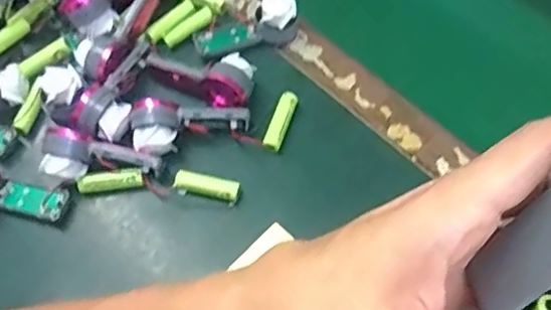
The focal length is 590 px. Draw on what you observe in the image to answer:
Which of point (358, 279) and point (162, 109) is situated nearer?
point (358, 279)

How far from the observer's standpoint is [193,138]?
47.1cm

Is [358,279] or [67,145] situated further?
[67,145]

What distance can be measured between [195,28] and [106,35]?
0.253 ft

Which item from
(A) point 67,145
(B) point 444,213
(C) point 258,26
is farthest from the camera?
(C) point 258,26

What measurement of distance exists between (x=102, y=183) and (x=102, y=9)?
14.4cm

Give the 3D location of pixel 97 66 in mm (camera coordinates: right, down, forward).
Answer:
(-145, -72, 476)

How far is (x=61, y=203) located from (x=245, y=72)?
17.6 centimetres

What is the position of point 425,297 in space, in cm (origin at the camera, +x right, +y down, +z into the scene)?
(5.2, 4.9, 20.4)

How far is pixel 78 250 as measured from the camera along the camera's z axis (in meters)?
0.44

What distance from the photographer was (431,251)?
7.74 inches

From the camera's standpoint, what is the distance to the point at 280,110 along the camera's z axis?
1.561 ft

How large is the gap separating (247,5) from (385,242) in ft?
1.28

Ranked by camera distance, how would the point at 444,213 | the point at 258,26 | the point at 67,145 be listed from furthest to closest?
the point at 258,26, the point at 67,145, the point at 444,213

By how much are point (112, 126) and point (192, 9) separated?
13.5 centimetres

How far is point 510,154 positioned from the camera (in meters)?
0.20

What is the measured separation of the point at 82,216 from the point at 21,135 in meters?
0.09

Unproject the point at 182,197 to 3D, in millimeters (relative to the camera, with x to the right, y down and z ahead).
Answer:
(-72, 33, 454)

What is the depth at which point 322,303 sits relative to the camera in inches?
7.97

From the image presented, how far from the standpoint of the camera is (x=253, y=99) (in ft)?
1.61

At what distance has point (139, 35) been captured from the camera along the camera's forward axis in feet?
1.67

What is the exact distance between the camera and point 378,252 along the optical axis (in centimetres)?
20.0

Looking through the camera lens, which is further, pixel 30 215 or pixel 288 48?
pixel 288 48
